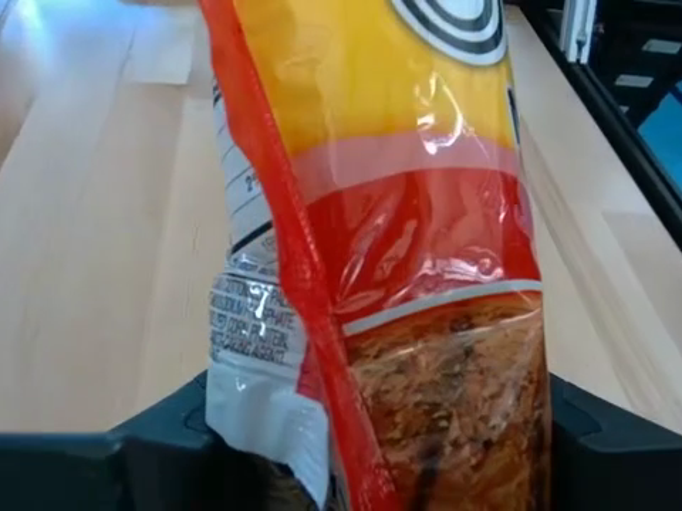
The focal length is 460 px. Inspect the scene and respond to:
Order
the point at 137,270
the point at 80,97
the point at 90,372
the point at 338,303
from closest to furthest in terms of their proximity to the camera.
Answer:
the point at 338,303 < the point at 90,372 < the point at 137,270 < the point at 80,97

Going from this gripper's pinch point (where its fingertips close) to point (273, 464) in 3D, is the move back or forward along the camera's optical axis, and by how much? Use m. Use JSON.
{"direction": "back", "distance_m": 0.050}

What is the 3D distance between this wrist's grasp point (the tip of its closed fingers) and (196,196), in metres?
0.186

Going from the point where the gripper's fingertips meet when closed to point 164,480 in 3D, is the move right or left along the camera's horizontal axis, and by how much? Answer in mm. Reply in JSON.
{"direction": "left", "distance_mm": 22}

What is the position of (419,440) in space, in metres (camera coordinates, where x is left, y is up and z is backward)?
(-0.009, -0.022, -0.055)

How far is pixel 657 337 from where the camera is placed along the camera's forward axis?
10.38 inches

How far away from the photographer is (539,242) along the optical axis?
0.291 m

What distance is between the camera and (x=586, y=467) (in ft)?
0.185

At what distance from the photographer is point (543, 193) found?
32.1 cm

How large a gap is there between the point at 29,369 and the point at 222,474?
0.177 metres

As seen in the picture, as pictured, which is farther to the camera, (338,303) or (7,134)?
(7,134)

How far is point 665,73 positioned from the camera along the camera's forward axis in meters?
0.578

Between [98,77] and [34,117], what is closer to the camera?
[34,117]

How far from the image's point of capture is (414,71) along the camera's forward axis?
2.40 inches

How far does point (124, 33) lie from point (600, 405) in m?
0.399

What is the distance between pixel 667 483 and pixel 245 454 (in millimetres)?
49

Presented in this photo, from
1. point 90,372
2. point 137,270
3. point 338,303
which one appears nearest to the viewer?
point 338,303

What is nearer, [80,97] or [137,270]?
[137,270]

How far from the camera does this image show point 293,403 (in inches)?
2.21

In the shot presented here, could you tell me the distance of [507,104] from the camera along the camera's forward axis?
0.221 ft

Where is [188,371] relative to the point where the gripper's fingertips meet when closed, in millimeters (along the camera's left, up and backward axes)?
(74, -32, -93)

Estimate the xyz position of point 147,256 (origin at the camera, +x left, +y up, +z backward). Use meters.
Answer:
(0.101, 0.000, -0.234)

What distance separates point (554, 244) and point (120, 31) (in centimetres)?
35.3

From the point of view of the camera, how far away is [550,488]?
63mm

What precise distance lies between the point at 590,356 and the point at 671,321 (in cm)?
6.7

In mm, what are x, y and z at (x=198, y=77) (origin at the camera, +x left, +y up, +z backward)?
(105, 131, -332)

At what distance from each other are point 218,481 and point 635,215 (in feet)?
1.150
